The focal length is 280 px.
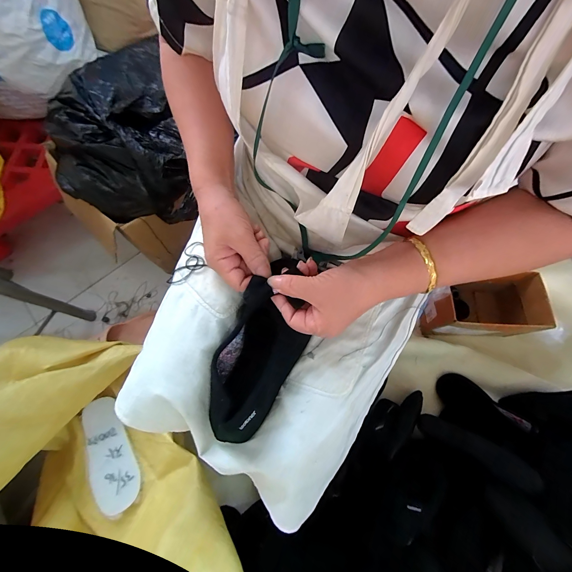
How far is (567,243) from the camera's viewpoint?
0.807 feet

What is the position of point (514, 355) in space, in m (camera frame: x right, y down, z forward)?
(0.597, 0.183, 0.733)

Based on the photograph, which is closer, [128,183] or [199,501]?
[199,501]

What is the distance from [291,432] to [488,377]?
2.137 feet

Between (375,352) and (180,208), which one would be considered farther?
(180,208)

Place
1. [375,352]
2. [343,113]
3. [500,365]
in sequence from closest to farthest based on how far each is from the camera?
1. [343,113]
2. [375,352]
3. [500,365]

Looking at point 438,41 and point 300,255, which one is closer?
point 438,41

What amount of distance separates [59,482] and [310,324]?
2.050 feet

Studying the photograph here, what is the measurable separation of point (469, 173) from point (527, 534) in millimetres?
671

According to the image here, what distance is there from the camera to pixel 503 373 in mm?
718

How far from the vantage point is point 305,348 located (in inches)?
13.64

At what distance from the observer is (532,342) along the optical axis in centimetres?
73.3

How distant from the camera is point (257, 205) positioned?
38.6 cm

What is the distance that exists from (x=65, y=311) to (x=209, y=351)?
0.642 metres

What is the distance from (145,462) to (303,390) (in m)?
0.392

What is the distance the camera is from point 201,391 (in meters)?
0.329

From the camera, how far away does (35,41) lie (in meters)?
0.650

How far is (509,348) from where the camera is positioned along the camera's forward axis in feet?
2.436

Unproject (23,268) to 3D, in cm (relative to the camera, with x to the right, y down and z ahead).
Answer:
(-82.4, -5.4, 88.1)

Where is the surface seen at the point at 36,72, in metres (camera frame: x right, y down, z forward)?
(-0.618, -0.527, 0.694)

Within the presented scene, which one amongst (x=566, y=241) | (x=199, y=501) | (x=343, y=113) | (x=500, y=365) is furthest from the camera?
(x=500, y=365)

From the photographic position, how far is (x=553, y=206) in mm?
236

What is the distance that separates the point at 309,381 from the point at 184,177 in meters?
0.483
